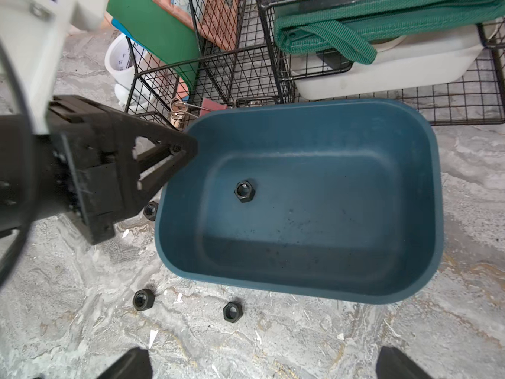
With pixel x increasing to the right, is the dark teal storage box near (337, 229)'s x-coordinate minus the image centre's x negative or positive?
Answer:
positive
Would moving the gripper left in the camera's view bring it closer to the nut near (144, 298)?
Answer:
yes
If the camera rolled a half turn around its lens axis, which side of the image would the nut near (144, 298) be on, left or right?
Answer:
right
